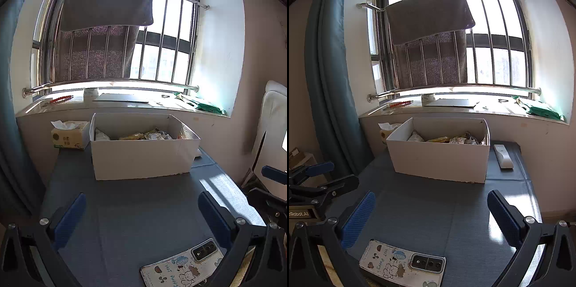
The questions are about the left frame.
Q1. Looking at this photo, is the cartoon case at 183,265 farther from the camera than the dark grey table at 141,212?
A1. nope

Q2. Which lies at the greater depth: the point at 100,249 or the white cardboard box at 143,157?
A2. the white cardboard box at 143,157

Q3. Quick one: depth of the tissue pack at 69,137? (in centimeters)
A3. 42.0 centimeters

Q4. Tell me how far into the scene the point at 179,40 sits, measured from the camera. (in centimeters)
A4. 83.9 centimeters

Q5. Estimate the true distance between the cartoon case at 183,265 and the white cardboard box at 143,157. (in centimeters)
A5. 26.0 centimeters

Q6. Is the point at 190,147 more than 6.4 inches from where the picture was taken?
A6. yep

